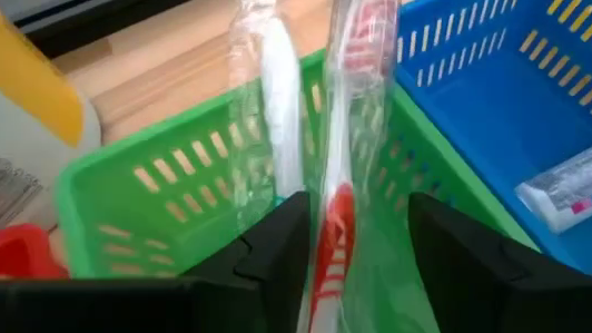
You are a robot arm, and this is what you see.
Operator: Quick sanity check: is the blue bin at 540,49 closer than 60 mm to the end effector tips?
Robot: no
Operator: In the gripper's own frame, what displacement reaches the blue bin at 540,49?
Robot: right by 103 mm / up by 39 mm / forward by 102 mm
